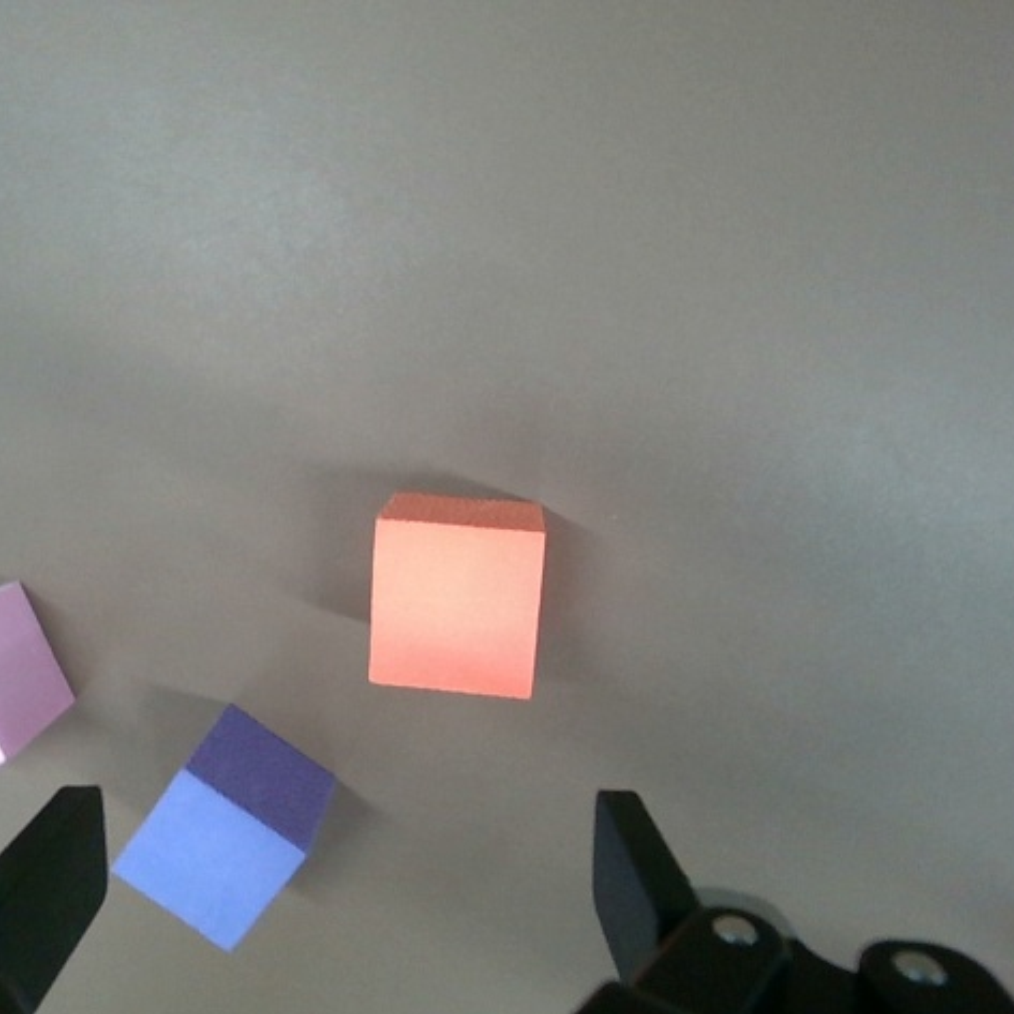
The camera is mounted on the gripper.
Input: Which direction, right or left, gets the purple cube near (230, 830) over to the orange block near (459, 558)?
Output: Right.
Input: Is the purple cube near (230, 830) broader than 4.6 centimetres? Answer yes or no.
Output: Yes.
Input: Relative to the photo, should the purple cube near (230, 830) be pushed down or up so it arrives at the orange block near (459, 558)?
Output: Up.
